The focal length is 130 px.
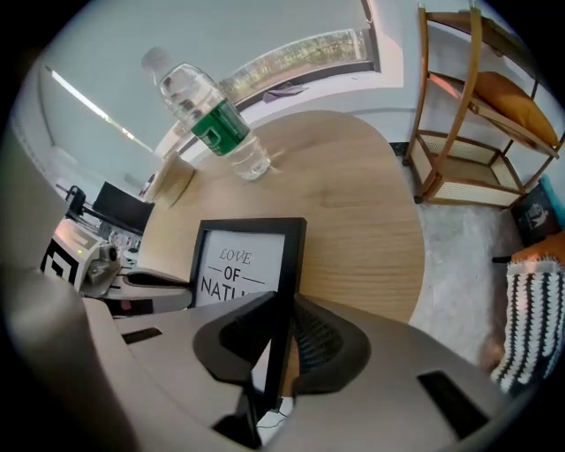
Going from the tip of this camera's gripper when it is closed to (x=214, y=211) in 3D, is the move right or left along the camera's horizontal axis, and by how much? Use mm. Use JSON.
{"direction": "left", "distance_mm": 131}

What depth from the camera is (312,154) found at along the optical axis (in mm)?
194

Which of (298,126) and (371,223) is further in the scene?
(298,126)

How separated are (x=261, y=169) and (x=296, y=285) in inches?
7.31

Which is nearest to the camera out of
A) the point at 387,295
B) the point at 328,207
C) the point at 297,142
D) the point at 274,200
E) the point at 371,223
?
the point at 387,295

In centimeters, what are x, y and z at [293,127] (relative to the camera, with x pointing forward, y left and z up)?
(25.0, -2.2, 21.0)

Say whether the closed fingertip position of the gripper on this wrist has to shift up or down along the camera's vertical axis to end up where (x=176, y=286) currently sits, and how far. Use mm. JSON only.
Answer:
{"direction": "down", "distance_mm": 32}

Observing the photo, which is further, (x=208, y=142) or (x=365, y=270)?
(x=208, y=142)

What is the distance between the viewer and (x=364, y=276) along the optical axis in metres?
0.107

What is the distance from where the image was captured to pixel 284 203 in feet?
0.588

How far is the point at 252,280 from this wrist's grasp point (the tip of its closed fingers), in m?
0.027

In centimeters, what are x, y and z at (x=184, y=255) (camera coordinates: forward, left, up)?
(24.5, 20.8, -6.4)

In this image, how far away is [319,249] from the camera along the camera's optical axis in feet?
0.445

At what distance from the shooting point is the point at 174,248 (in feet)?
0.924

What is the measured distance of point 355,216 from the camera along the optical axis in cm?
13.1

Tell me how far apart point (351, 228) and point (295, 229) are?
6.0cm

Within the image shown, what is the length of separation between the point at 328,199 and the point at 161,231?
524 mm

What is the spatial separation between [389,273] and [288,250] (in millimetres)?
95

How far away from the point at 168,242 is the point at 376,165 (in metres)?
0.494

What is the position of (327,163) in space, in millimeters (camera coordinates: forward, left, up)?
(175, -62, 87)

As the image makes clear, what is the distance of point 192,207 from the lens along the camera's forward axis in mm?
311

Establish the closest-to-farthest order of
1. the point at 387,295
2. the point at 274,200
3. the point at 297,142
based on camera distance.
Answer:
the point at 387,295, the point at 274,200, the point at 297,142

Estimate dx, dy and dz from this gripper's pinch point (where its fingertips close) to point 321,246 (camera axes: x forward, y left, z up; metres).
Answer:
(0.029, -0.047, 0.031)

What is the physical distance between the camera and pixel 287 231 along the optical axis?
124mm

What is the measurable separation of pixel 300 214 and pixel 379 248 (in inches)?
3.68

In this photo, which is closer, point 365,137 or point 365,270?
point 365,270

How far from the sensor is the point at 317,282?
123 mm
